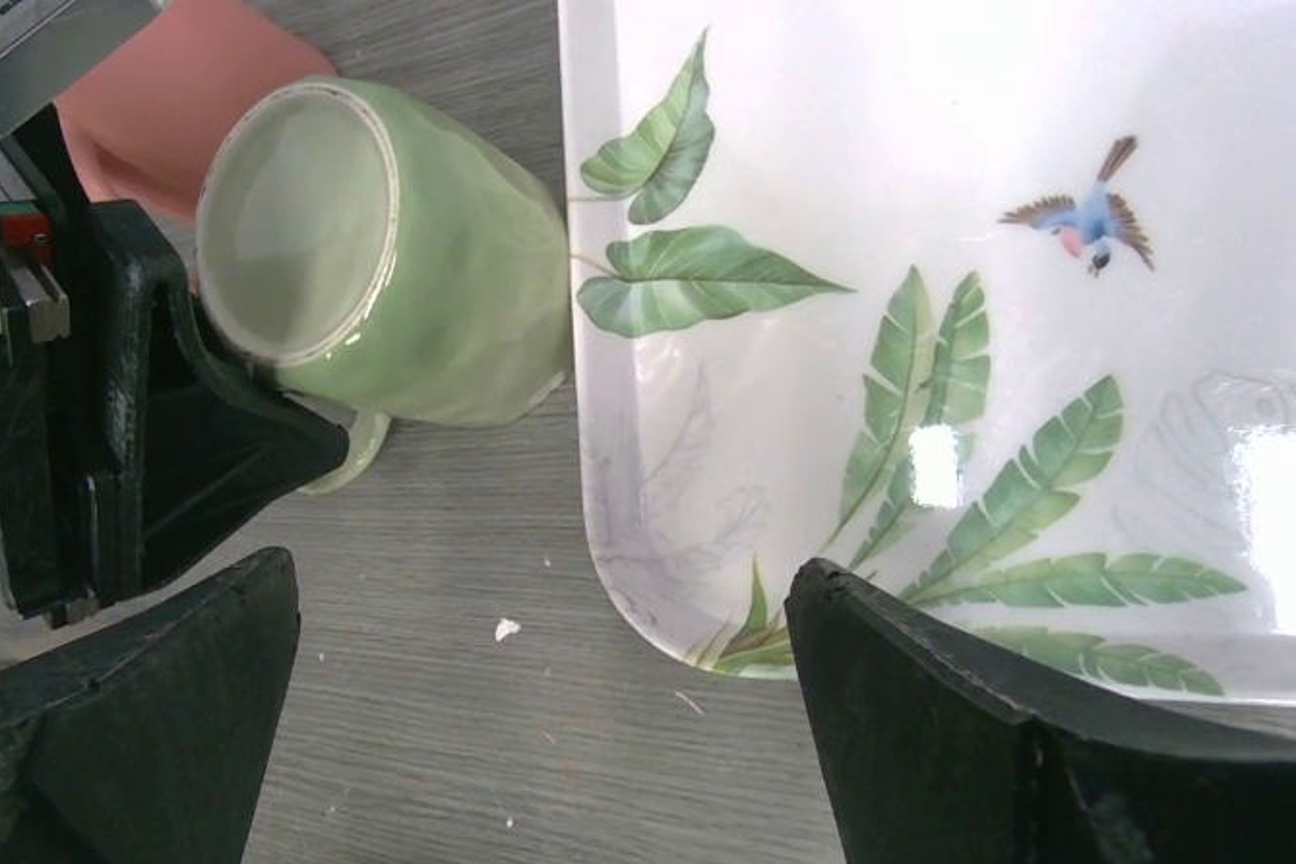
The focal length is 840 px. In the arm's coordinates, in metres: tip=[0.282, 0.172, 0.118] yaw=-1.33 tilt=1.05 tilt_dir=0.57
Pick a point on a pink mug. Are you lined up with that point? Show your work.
Pink mug: at (154, 107)
Where the gripper would land if lowered straight down: (722, 566)
Error right in the image ≈ -0.154 m
Error up in the image ≈ 0.142 m
Image right, in the arm's axes = (cos(yaw), sin(yaw)) = (cos(-1.33), sin(-1.33)) = (0.238, -0.971)
Image up, in the arm's axes = (-sin(yaw), cos(yaw)) = (0.971, 0.238)
Move = error right · image right + error up · image up = -0.154 · (0.238, -0.971) + 0.142 · (0.971, 0.238) = (0.101, 0.183) m
New position = tip + move = (0.282, 0.172) + (0.101, 0.183) = (0.383, 0.355) m
Length of the move = √(0.101² + 0.183²) = 0.209 m
Lined up (within 0.02 m)? 0.209 ≥ 0.02, so no
